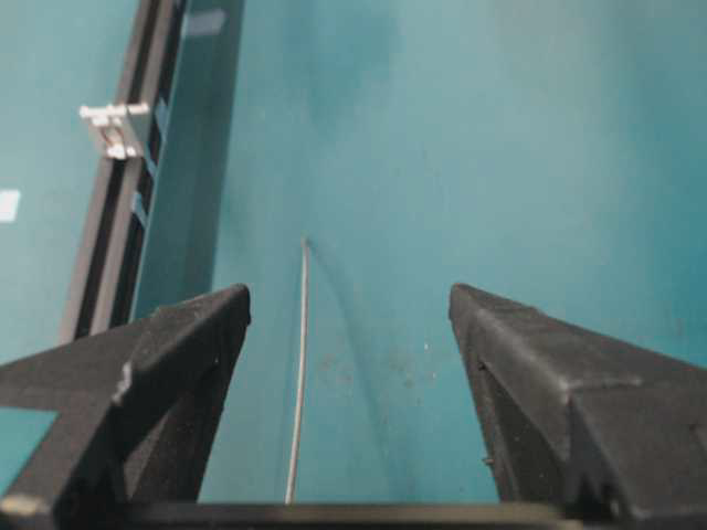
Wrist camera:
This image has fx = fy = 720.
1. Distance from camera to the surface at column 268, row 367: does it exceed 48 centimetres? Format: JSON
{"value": false}
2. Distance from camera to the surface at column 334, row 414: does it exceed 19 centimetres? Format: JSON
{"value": true}
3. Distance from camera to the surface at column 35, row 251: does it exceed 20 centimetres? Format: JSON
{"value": true}
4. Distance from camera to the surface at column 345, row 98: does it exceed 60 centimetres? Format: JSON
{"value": false}
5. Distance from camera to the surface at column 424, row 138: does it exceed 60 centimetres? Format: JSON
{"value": false}
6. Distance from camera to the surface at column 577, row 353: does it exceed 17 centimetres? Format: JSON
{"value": false}
